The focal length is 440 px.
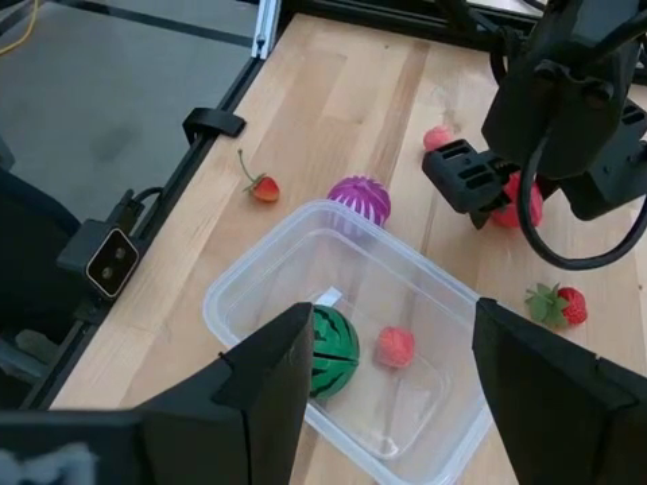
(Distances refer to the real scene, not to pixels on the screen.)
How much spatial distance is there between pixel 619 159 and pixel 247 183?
0.298 meters

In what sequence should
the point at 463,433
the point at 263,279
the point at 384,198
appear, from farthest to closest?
the point at 384,198, the point at 263,279, the point at 463,433

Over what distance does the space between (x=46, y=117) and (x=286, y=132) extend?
1.544 m

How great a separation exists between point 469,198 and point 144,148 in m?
1.460

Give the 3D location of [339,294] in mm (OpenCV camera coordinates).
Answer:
(13, 42, 352)

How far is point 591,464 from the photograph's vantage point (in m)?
0.059

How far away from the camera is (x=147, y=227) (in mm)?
380

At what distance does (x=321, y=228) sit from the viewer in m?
0.309

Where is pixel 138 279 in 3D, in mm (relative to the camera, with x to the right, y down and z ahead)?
(-148, 30, 358)

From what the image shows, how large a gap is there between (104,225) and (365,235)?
0.192 metres

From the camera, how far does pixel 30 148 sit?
1.535 metres

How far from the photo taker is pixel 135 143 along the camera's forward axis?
154.8 centimetres

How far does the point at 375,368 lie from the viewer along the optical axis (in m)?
0.319

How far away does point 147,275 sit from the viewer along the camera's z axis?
36.1 cm

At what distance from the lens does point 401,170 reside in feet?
1.393

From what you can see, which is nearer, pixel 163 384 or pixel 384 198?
pixel 163 384

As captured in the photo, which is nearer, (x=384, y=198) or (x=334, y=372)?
(x=334, y=372)
